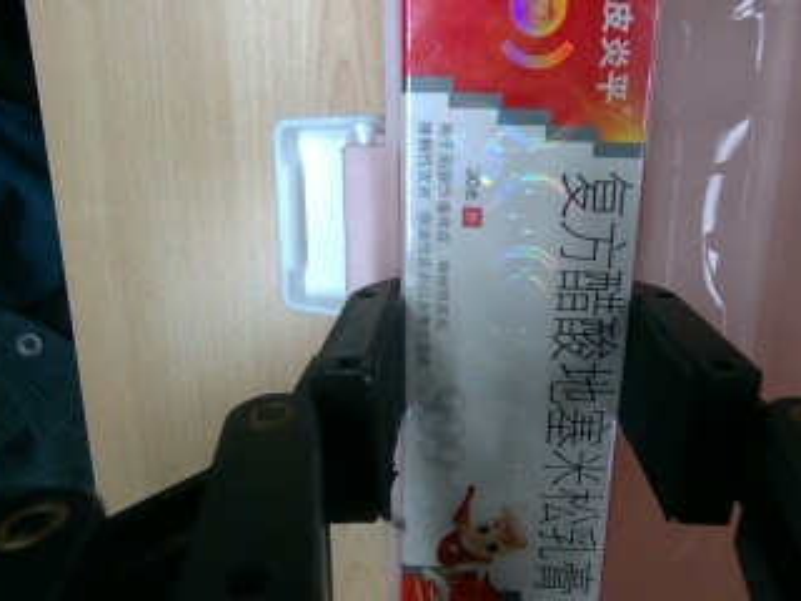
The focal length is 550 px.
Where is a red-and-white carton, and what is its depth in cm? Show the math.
Position in the image: (521, 289)
Edges: (403, 295), (628, 304)
Span in pixels = sqrt((628 - 403)^2 + (304 - 295)^2) = 225 px
Actual span ≈ 3.9 cm
Depth = focal length * actual span / span in pixels = 550 * 3.9 / 225 = 9.5 cm
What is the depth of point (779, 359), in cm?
25.0
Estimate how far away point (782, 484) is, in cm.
6.2
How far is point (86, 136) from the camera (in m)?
0.225
